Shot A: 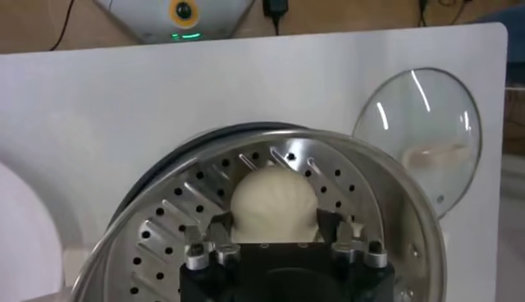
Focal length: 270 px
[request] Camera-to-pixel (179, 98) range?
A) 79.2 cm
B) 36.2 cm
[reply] B
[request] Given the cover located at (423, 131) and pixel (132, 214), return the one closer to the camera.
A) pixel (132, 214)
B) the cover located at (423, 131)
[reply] A
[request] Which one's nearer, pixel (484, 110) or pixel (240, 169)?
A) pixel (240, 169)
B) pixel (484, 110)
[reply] A
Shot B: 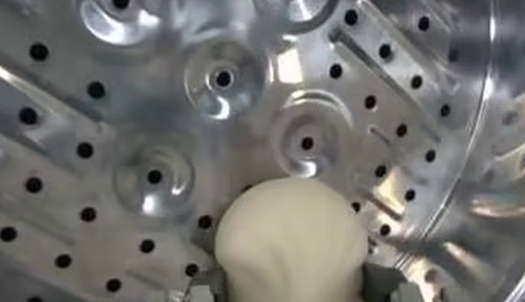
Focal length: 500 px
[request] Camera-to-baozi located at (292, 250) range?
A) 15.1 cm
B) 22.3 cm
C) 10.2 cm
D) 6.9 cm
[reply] B
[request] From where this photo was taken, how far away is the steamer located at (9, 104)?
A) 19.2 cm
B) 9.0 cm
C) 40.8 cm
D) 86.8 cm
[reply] A
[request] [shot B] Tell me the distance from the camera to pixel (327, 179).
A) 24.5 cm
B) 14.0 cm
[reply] A
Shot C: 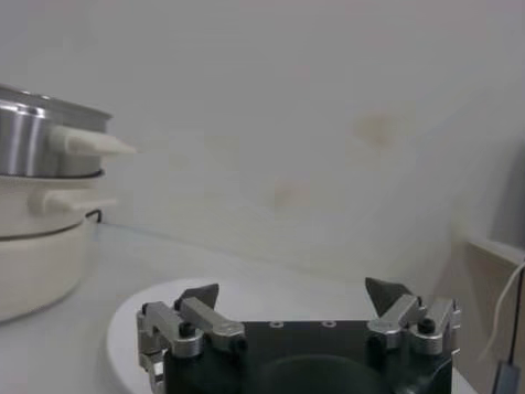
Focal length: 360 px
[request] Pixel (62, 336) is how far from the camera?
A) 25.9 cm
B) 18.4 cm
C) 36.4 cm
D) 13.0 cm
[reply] C
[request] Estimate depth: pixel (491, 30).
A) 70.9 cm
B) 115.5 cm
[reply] A
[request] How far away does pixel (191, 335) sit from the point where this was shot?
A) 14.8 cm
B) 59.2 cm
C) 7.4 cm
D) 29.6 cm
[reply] A
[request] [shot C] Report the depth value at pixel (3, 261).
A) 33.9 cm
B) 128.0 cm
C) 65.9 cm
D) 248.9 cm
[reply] A
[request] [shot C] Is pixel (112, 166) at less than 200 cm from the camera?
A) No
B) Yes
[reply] B
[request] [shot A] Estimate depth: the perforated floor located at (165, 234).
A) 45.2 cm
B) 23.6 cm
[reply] B
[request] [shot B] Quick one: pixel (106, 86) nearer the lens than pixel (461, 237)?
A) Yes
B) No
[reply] A
